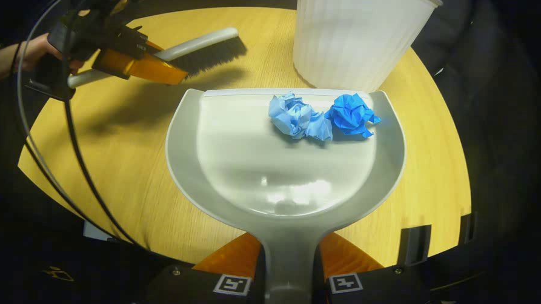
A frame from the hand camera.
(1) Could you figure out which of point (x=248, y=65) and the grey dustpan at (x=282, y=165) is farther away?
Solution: point (x=248, y=65)
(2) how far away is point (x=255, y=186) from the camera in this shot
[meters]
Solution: 0.156 m
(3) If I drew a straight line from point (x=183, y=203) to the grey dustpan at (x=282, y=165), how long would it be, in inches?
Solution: 4.6 in
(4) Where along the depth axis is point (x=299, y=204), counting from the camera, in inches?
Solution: 5.7 in
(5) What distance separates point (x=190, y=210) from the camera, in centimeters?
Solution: 18.4 cm
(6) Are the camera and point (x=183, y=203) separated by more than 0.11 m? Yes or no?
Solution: yes
